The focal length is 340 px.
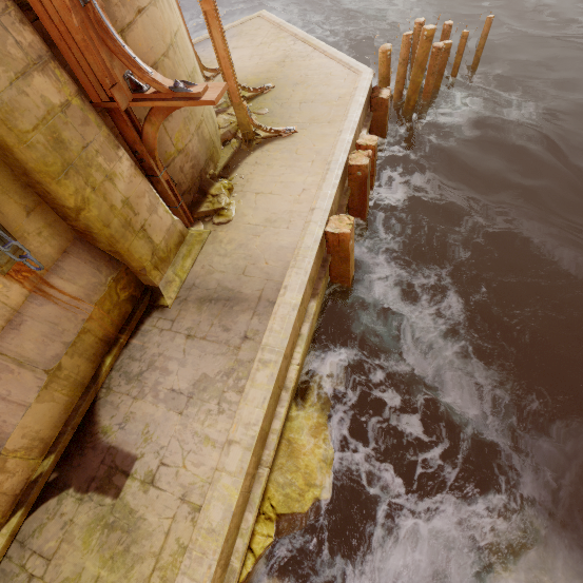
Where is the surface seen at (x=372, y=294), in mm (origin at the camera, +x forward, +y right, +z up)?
(7441, 1741, -51)

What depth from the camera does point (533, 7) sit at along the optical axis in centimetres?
1270

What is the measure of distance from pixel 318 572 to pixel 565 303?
641 cm

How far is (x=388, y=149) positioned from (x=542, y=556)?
9.18 meters

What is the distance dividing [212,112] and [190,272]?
11.9 feet

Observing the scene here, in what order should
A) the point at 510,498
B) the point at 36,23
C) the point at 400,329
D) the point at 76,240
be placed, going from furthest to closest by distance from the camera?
the point at 400,329
the point at 510,498
the point at 76,240
the point at 36,23

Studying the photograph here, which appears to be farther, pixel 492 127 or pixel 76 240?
pixel 492 127

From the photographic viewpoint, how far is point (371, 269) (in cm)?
778

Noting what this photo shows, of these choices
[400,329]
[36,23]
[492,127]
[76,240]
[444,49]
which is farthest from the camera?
[492,127]

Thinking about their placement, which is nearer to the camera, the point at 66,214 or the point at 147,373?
the point at 66,214

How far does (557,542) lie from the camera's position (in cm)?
469

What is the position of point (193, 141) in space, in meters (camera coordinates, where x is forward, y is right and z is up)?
(5.80, -1.75, 2.66)

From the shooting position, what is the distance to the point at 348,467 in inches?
229

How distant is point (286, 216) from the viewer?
5.71 meters

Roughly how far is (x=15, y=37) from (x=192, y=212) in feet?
10.7

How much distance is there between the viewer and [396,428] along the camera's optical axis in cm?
602

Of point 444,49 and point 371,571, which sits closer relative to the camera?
point 371,571

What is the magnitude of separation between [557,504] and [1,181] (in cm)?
804

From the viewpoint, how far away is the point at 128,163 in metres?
4.29

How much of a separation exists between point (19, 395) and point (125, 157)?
3.12 metres

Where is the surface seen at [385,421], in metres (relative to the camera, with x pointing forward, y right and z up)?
(6.10, 1.62, -2.26)

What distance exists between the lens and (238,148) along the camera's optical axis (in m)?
6.98

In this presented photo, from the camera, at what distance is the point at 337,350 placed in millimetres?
6898
